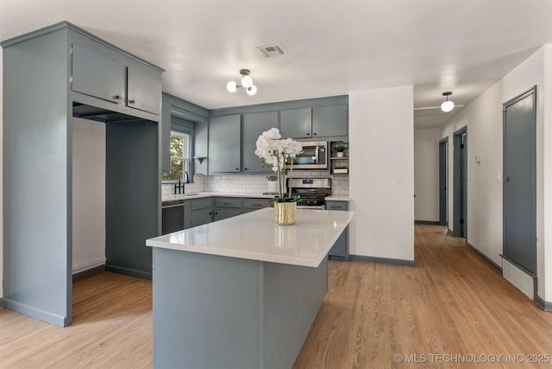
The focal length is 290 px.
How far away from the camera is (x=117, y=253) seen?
3.58 metres

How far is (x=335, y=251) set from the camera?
4.18 m

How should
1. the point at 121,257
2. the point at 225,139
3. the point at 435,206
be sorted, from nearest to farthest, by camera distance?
the point at 121,257 < the point at 225,139 < the point at 435,206

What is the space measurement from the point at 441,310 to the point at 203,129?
4395mm

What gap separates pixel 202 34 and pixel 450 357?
3.04 m

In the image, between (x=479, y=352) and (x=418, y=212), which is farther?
(x=418, y=212)

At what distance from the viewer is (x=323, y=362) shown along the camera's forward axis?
1859 millimetres

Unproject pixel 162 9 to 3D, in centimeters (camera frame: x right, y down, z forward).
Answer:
(-81, -125, 206)

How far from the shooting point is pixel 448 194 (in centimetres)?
640

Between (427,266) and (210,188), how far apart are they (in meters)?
3.91

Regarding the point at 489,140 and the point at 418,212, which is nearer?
the point at 489,140

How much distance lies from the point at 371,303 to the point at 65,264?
2.66m

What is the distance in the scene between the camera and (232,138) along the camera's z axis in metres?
4.98

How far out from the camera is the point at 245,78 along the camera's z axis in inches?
115

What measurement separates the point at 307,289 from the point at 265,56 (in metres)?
2.19

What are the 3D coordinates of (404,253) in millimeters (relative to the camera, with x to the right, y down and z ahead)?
(1734, 934, 3896)

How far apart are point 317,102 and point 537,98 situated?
2532 mm

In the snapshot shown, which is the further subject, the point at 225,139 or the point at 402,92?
the point at 225,139

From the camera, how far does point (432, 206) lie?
7.14 metres

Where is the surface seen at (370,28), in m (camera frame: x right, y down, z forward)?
(0.75, -1.25, 2.30)

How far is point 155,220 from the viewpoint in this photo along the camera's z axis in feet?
10.7

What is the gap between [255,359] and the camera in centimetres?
137

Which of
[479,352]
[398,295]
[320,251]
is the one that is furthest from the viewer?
[398,295]
